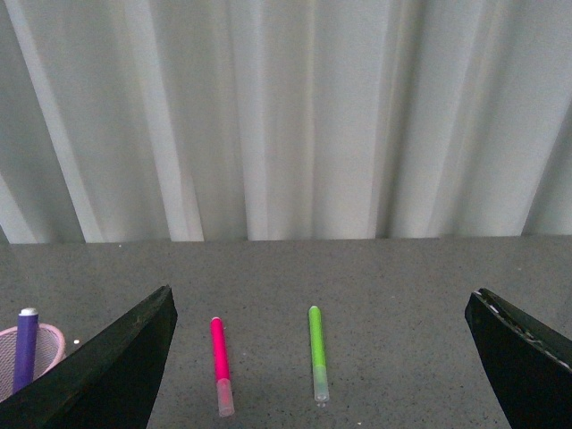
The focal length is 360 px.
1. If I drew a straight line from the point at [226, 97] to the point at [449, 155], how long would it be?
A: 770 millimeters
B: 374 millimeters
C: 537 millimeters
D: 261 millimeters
B: 374 millimeters
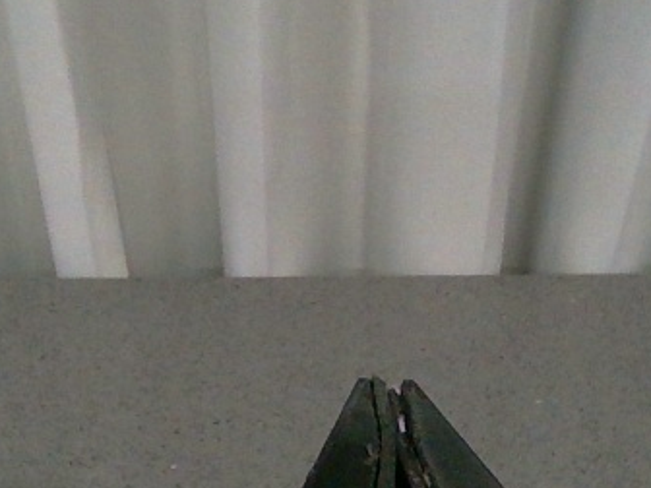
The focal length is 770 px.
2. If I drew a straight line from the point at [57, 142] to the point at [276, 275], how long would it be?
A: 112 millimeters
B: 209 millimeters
B: 209 millimeters
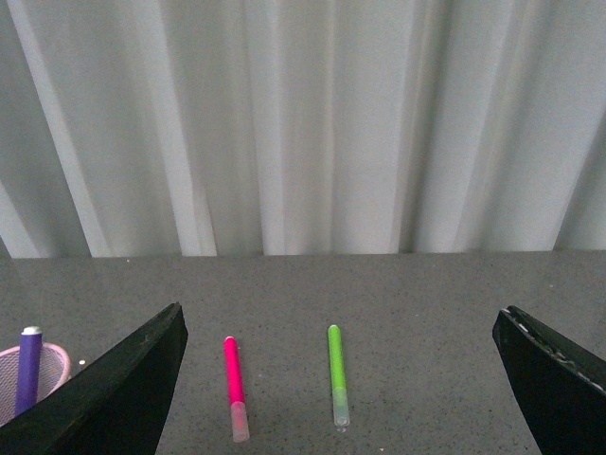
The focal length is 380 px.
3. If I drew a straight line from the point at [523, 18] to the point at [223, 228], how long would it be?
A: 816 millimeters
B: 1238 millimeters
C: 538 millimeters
C: 538 millimeters
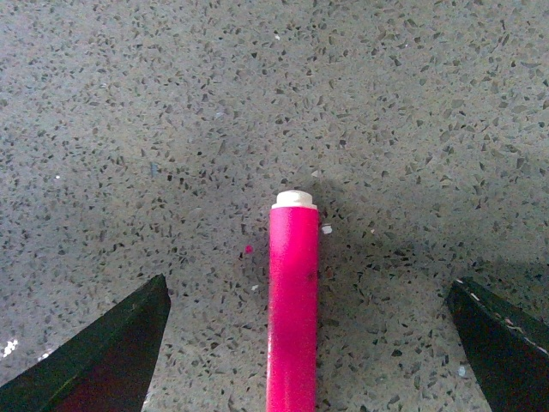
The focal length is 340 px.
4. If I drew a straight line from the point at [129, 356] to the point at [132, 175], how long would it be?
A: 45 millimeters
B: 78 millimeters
B: 78 millimeters
